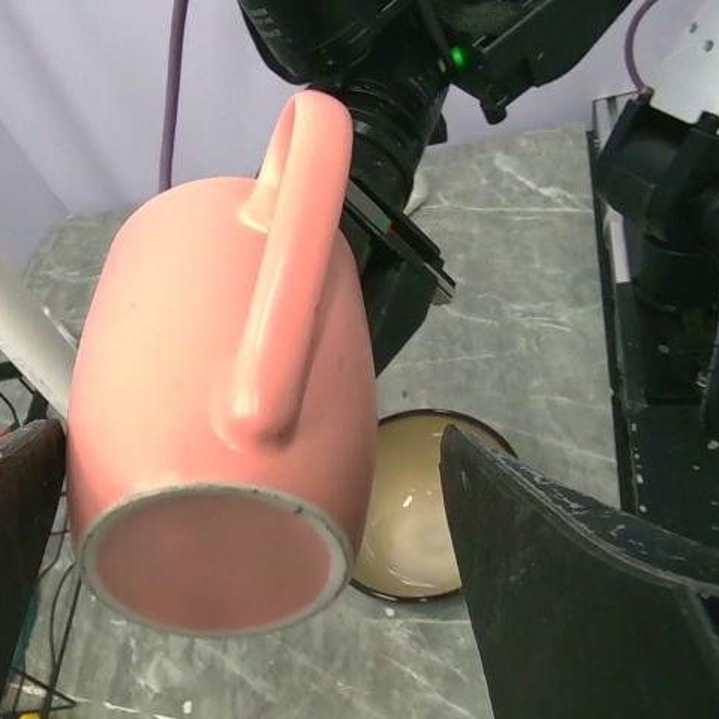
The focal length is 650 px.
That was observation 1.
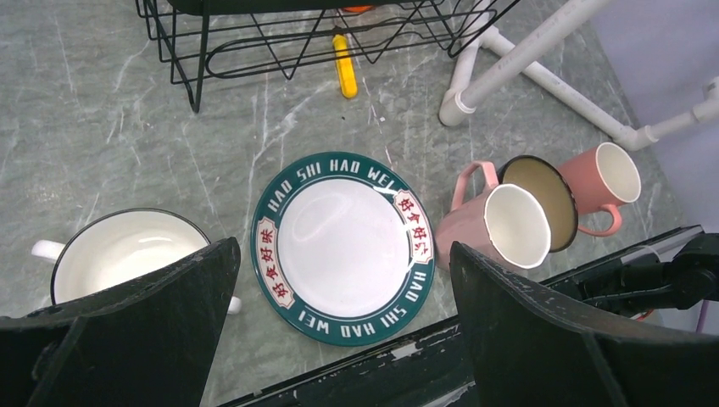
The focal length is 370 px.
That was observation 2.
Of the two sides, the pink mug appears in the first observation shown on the left.
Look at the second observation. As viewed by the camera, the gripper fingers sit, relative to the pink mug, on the left.
